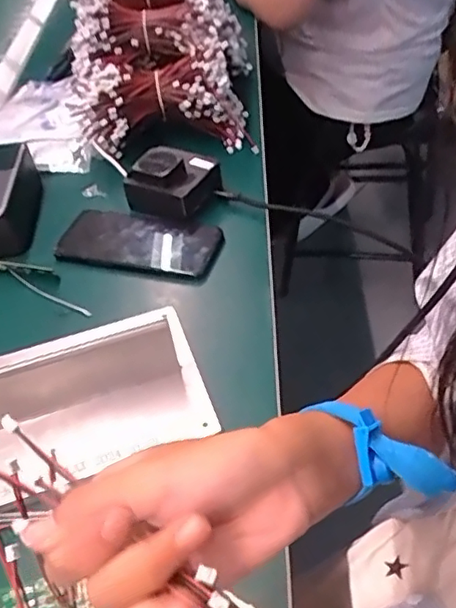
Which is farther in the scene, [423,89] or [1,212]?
[423,89]

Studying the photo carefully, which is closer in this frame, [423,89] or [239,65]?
[239,65]

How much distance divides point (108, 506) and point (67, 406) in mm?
229

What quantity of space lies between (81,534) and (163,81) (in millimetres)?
553

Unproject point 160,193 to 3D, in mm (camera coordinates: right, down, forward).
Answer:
(-66, -105, 585)

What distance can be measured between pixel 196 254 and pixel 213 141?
18.6 cm

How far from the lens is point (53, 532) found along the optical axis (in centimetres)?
21.1

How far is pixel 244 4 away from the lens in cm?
91.7

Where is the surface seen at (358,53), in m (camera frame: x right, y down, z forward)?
(0.224, -0.425, 1.064)

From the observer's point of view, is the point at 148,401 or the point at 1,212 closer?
the point at 148,401

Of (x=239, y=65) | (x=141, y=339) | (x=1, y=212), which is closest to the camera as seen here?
(x=141, y=339)

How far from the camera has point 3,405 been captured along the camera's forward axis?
16.22 inches

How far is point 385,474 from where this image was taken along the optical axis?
11.10 inches

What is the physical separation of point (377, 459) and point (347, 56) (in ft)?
3.05

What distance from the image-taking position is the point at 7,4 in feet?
5.84

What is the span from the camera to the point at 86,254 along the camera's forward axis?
1.845 feet

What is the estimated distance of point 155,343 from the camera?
1.392 feet

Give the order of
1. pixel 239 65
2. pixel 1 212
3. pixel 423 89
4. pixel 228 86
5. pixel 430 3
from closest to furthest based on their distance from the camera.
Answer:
1. pixel 1 212
2. pixel 228 86
3. pixel 239 65
4. pixel 430 3
5. pixel 423 89

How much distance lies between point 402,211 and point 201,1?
100.0 cm

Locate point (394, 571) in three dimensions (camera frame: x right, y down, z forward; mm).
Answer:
(141, 226, 465)

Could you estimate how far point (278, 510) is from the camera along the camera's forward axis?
23.2 cm

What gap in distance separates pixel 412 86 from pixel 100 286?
2.655 ft

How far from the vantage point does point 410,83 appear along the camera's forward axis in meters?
1.10
